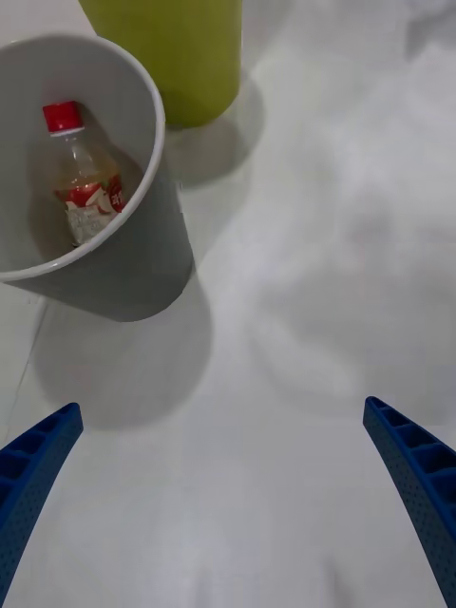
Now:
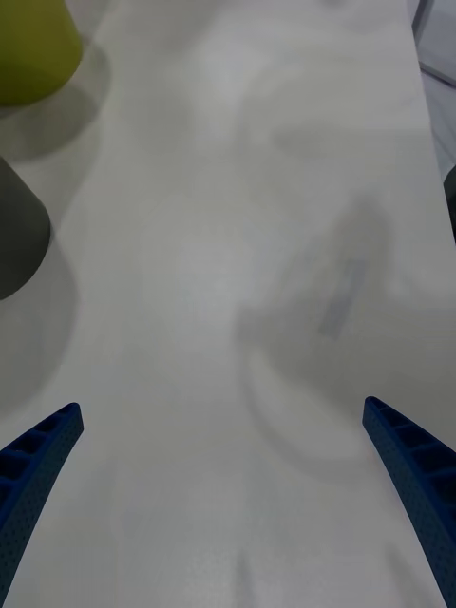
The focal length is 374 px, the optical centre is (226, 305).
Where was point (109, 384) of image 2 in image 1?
[234, 424]
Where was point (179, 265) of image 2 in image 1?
[310, 328]
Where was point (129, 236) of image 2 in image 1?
[267, 288]
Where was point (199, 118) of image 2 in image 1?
[347, 185]
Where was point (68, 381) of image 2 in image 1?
[196, 412]
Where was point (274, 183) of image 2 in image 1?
[409, 270]
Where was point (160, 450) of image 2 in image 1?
[272, 493]
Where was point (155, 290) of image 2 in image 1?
[285, 347]
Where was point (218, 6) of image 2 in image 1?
[380, 70]
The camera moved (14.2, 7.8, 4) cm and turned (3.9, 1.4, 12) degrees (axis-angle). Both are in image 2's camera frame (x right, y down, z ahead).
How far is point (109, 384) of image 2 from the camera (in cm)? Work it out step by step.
Match in image 1: (234, 424)
Lens distortion: small
With the camera's turn undone = (234, 424) rotated by (-3.9, -1.4, -12) degrees = (253, 449)
Parallax in x = 253 - 109 = 144 px
Pixels from centre = 253 - 226 = 27 px
Depth = (focal length × move right - pixels from centre × move ahead) / parallax = (374 × 14.2 - 27 × 4) / 144 = (5310.8 - 108) / 144 = 5202.8 / 144 = 36.1 cm
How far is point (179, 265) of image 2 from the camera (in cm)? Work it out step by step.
Match in image 1: (310, 328)
Lens distortion: small
With the camera's turn undone = (310, 328) rotated by (-3.9, -1.4, -12) degrees = (306, 336)
Parallax in x = 306 - 179 = 127 px
Pixels from centre = 306 - 226 = 80 px
Depth = (focal length × move right - pixels from centre × move ahead) / parallax = (374 × 14.2 - 80 × 4) / 127 = (5310.8 - 320) / 127 = 4990.8 / 127 = 39.3 cm
